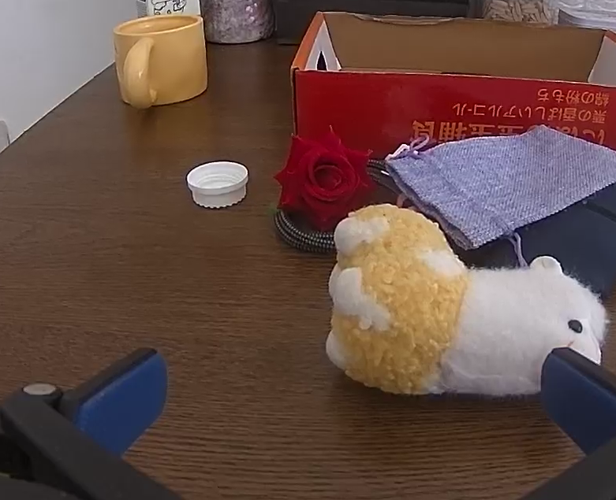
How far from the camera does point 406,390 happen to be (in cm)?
23.1

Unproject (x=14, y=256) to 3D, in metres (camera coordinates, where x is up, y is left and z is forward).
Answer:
(-0.007, 0.190, 0.349)

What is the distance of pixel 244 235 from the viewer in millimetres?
363

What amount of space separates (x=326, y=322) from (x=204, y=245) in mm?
103

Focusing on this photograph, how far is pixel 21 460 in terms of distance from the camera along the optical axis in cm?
8.8

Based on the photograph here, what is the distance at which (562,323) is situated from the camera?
21.8 cm

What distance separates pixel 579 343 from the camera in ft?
0.705

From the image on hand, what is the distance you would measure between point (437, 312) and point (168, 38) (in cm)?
42.9

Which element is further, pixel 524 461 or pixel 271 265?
pixel 271 265

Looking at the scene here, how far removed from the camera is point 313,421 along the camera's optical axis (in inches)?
9.46

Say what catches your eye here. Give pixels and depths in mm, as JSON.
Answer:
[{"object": "open red cardboard box", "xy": [483, 84], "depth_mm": 397}, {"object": "yellow mug", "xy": [159, 69], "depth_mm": 546}, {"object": "dark navy pouch", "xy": [586, 225], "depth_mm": 293}, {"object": "white bottle cap", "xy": [217, 183], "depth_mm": 386}, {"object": "lilac cloth pouch", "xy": [507, 172], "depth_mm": 352}, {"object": "brown table", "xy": [42, 250], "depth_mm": 354}]

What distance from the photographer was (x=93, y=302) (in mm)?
310

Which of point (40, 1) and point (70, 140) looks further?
point (40, 1)

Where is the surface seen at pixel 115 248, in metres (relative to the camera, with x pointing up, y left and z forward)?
(0.000, 0.120, 0.355)

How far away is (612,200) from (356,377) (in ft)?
0.609

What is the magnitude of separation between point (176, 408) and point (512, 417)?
0.144 metres

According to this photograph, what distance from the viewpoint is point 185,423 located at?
240mm

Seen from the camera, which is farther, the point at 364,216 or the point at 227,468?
the point at 364,216
